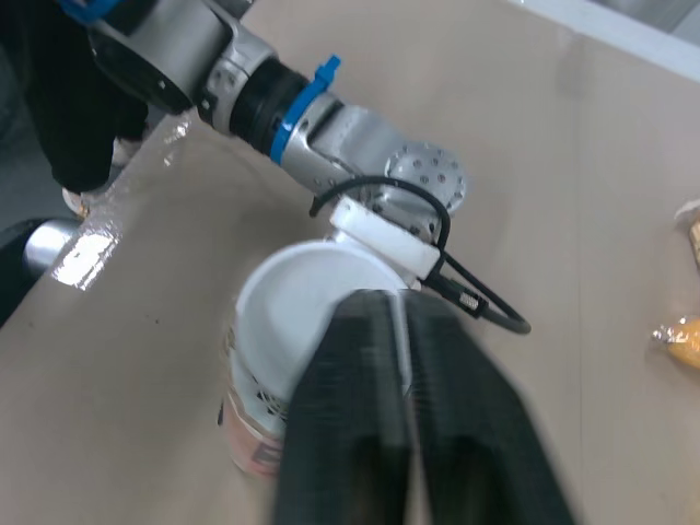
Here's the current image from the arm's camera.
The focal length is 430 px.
> How far into the scene is pixel (273, 138), counting from the camera?
26.6 cm
> distance from camera to pixel (146, 289)?
26.6 cm
> Which is the closer of the two, pixel (187, 187) or pixel (80, 299)?
pixel (80, 299)
> How far does pixel (7, 396) lie from the point of view of this shot?
21.9 cm
> Is it more than 42 cm from the camera to pixel (249, 487)?
no
> I need the actual distance from pixel (146, 289) to pixel (249, 487), not the on-screen one.
13.4 cm
